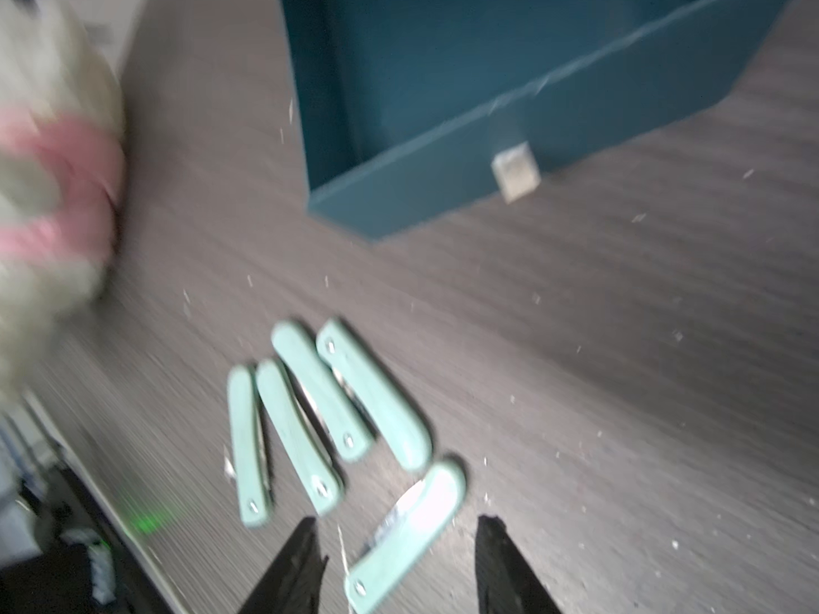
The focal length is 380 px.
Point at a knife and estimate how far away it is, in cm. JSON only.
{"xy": [424, 509], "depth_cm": 20.1}
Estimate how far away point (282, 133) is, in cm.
28.1
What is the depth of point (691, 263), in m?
0.166
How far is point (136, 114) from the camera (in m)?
0.367
